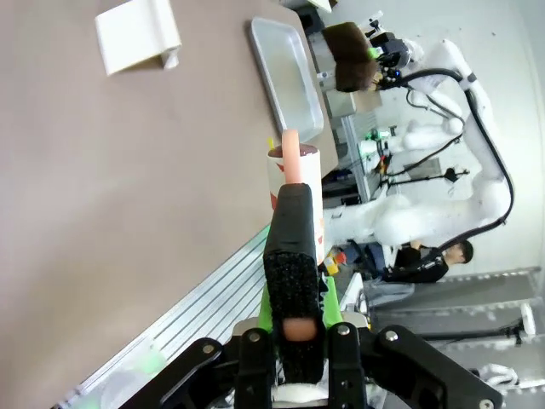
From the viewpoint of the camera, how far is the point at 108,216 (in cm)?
36.5

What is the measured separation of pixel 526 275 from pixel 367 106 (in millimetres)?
3523

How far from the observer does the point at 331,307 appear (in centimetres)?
12.2

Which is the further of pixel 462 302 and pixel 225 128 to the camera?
pixel 462 302

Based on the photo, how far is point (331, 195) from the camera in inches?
101.99

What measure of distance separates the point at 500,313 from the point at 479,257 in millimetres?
935

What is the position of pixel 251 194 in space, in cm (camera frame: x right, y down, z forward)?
(-5.8, -5.5, 65.2)

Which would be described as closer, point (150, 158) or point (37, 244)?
point (37, 244)

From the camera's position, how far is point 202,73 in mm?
535

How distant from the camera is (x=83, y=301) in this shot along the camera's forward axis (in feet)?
1.048

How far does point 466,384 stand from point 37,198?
15.68 inches

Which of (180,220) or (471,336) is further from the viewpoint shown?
(471,336)

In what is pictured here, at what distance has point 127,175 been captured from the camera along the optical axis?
393mm

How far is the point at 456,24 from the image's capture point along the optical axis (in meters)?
2.722

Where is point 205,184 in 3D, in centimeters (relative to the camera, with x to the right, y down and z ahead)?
(-12.9, -6.3, 53.1)

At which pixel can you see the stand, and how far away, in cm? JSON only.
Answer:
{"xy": [135, 33], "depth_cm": 34.8}

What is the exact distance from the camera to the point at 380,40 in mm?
597

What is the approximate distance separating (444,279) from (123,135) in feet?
15.470
